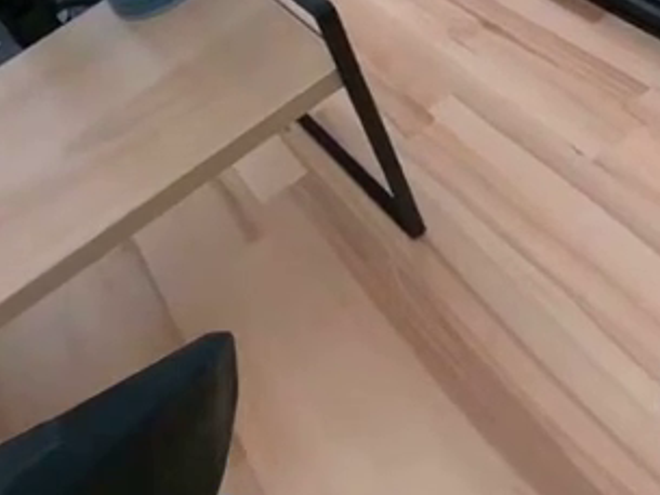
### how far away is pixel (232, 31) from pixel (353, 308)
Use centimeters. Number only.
17.8

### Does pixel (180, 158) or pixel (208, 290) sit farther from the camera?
pixel (208, 290)

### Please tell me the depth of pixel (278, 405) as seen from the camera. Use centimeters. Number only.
42.0

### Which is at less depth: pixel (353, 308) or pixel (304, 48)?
pixel (304, 48)

